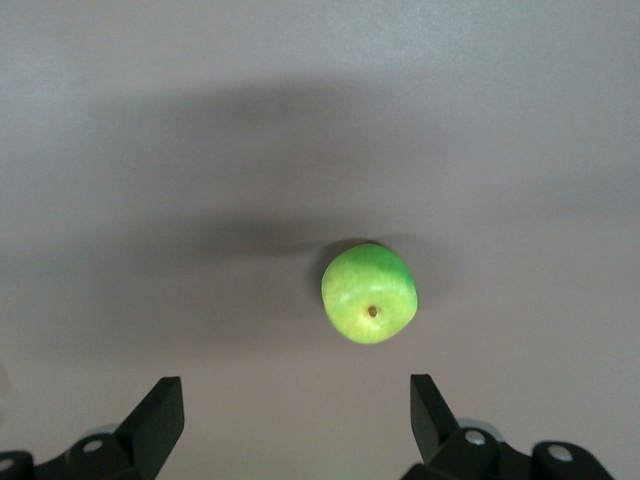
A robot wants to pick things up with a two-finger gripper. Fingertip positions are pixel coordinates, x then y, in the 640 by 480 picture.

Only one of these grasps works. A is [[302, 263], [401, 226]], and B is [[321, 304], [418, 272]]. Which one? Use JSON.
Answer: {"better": "B", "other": "slips"}

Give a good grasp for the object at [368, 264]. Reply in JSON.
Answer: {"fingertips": [[317, 294], [420, 282]]}

